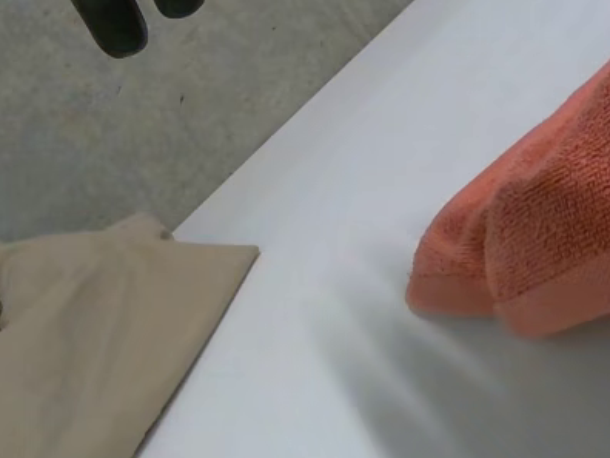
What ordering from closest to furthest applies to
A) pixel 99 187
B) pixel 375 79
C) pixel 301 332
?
1. pixel 301 332
2. pixel 375 79
3. pixel 99 187

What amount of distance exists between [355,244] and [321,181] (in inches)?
5.03

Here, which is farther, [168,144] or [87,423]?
[168,144]

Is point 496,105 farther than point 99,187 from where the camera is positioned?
No

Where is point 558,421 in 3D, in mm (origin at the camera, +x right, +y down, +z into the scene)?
(77, 59, 181)

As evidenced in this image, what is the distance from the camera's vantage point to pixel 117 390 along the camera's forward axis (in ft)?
1.194

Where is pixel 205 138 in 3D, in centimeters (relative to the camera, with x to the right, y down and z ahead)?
(-11.2, -10.4, 69.5)

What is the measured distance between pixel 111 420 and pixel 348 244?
0.164 meters

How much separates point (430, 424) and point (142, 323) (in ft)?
0.790

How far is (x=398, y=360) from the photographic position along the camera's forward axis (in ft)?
0.834

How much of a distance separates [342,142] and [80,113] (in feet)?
1.030

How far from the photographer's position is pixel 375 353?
10.58 inches

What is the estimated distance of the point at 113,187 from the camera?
68.5 centimetres

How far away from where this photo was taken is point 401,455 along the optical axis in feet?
0.714

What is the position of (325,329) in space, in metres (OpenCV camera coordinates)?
(0.011, 0.050, 0.311)

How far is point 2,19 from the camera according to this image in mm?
613

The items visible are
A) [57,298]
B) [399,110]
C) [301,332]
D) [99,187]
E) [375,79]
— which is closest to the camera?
[301,332]

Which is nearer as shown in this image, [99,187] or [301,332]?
[301,332]

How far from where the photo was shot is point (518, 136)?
0.308 m

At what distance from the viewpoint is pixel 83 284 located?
1.346 ft

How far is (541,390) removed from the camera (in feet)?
0.633

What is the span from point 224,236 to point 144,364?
0.596 ft

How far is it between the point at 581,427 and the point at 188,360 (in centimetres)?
26.3
